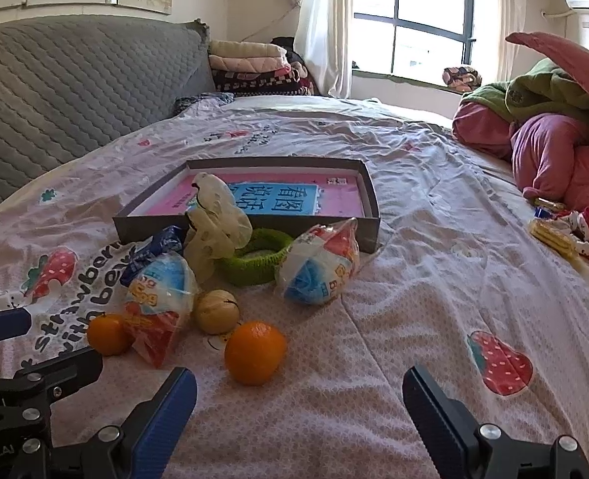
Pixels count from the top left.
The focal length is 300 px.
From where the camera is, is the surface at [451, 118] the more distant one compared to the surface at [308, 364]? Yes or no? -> yes
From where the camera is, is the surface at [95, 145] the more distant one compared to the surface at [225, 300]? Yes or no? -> yes
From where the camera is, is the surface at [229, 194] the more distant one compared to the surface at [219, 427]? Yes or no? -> yes
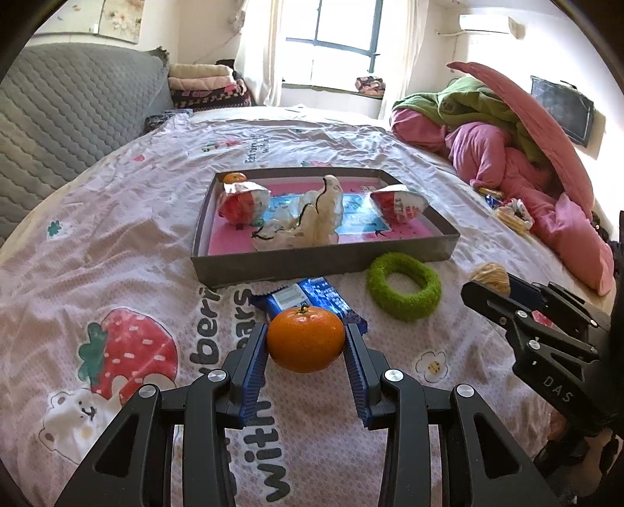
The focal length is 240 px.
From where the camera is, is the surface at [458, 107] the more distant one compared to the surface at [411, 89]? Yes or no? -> no
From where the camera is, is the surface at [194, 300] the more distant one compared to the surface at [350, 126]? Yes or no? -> no
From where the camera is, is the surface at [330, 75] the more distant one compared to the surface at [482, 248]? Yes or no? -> yes
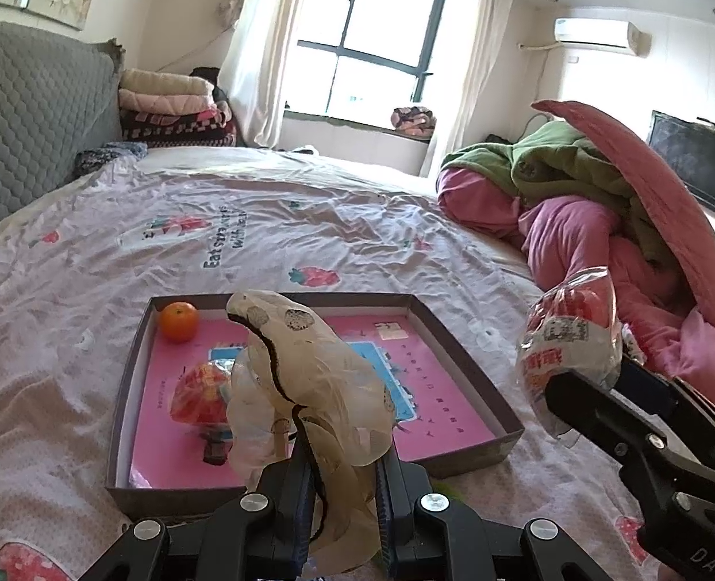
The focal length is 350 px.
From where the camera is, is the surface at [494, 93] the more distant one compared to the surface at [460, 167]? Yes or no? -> yes
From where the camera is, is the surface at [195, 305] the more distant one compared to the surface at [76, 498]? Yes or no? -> yes
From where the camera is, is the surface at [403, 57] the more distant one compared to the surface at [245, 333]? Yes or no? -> yes
